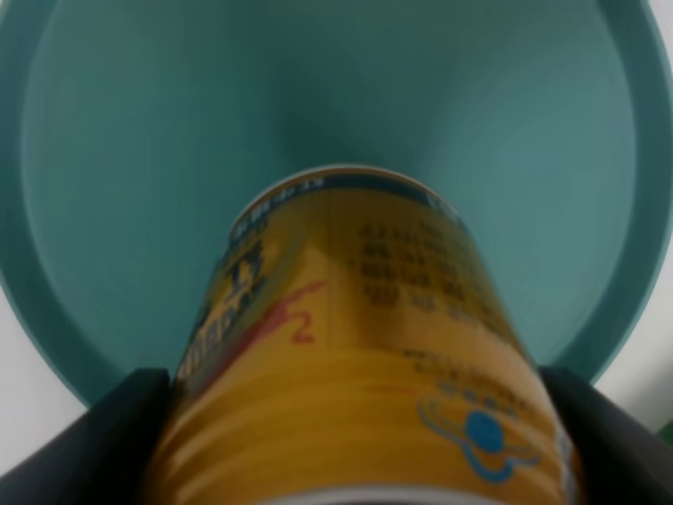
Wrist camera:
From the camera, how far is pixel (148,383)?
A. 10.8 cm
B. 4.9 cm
A

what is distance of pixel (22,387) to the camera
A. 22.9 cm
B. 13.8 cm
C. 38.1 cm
A

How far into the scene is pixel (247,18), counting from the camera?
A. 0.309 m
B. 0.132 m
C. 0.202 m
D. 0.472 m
C

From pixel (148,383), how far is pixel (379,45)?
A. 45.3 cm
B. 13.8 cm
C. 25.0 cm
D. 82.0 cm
B

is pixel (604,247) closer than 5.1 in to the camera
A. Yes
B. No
B

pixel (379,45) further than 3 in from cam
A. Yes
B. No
A

